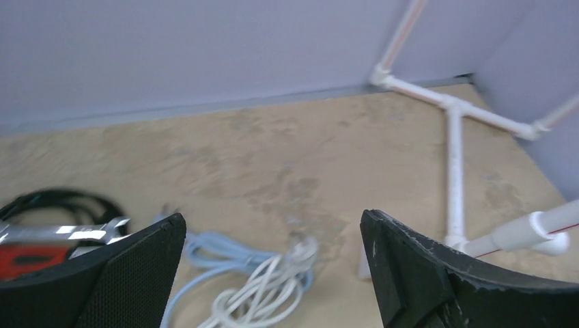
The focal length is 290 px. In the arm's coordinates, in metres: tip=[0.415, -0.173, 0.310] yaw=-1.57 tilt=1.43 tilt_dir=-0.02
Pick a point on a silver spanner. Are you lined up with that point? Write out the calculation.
Silver spanner: pixel (103, 234)
Where the gripper would land if lowered straight down: (253, 297)
Gap right in the picture ≈ -0.202 m
Gap up in the picture ≈ 0.076 m
Picture right, in the arm's axes = (cos(yaw), sin(yaw)) = (cos(-1.57), sin(-1.57)) = (0.001, -1.000)
Picture up, in the arm's axes = (-sin(yaw), cos(yaw)) = (1.000, 0.001)
Move = gap right · picture right + gap up · picture up = -0.202 · (0.001, -1.000) + 0.076 · (1.000, 0.001) = (0.076, 0.202) m
Goal = tip + move = (0.415, -0.173) + (0.076, 0.202) = (0.491, 0.029) m
Length of the move = √(0.076² + 0.202²) = 0.216 m
Lined up (within 0.02 m)? 0.216 ≥ 0.02, so no
